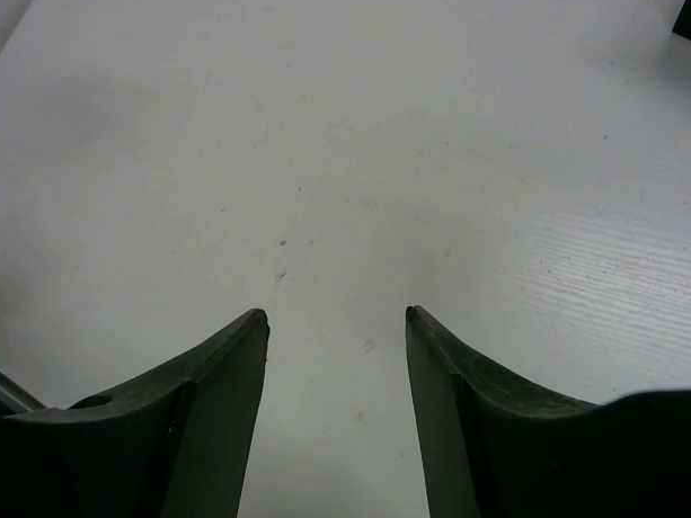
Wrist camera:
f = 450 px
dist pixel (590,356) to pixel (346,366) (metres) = 0.152
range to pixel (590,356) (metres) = 0.258
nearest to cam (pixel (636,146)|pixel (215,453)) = pixel (215,453)
